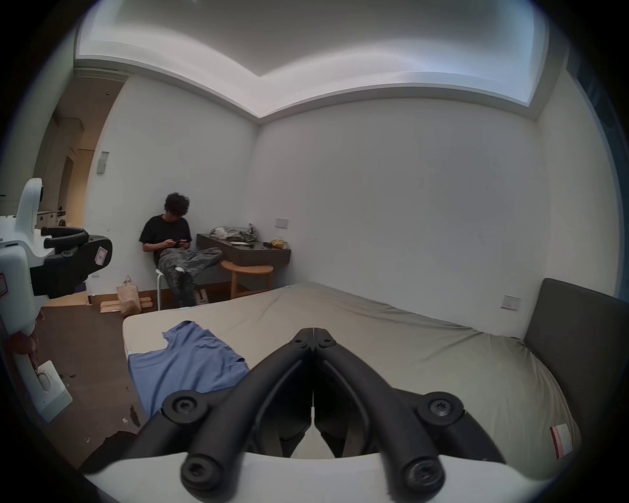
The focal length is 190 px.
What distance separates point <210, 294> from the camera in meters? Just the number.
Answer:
1.96
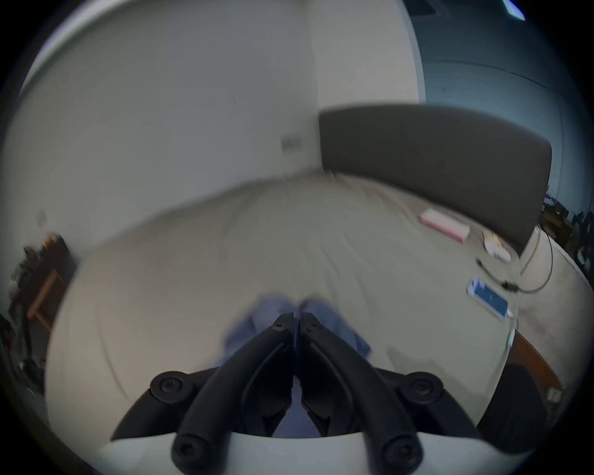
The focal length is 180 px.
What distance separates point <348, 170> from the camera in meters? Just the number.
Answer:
1.13
